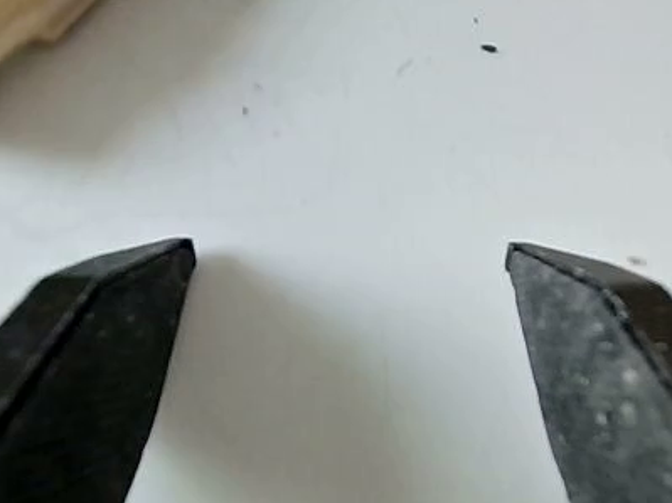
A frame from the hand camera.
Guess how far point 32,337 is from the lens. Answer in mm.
About 62 mm from the camera.
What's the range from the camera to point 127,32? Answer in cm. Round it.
Its depth is about 11 cm.
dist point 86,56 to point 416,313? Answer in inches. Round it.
I get 3 in.
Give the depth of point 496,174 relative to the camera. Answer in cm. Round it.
13 cm or so.
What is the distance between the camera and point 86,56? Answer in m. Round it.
Depth: 0.11 m.
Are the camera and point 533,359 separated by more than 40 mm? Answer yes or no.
yes
